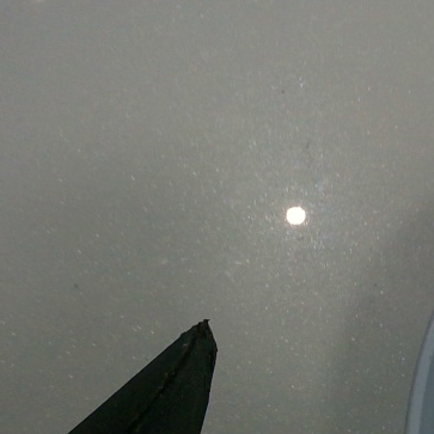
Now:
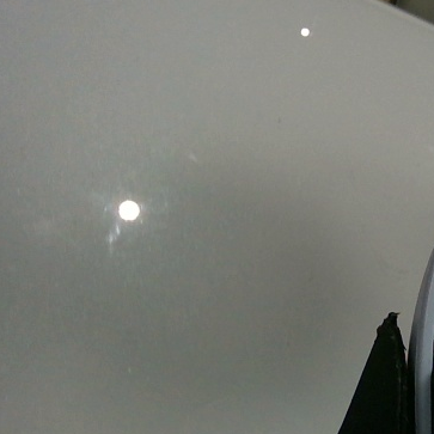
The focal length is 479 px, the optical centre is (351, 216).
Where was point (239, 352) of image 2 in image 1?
out of view
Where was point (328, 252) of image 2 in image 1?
out of view
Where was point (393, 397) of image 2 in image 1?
on the gripper
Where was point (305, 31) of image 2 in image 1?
out of view
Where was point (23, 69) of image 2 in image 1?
[238, 2]
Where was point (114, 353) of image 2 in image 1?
out of view
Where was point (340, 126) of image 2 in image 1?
out of view
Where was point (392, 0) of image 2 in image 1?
out of view
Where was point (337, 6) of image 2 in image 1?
out of view
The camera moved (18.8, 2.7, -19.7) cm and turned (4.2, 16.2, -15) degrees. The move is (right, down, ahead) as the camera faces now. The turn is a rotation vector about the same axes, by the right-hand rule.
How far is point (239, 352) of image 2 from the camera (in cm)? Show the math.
Match in image 1: out of view, so can't triangulate
Estimated depth ≈ 34.6 cm
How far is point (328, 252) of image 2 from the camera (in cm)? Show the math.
Match in image 1: out of view, so can't triangulate
Estimated depth ≈ 42.0 cm
